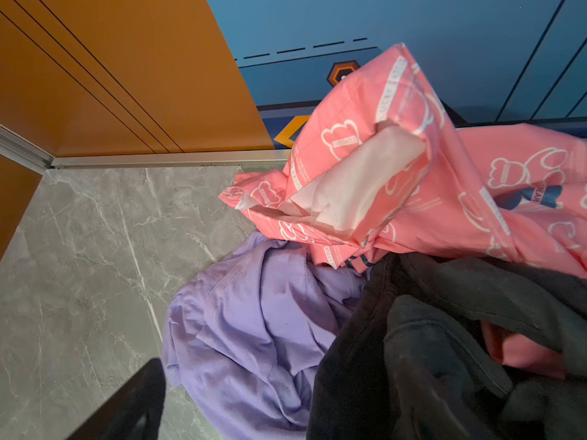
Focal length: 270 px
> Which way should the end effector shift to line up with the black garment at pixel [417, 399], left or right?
Confirmed: right.
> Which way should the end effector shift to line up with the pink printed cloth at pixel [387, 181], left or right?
Confirmed: right.
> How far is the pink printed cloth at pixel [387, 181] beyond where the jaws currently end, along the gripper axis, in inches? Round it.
Around 4 inches to go.
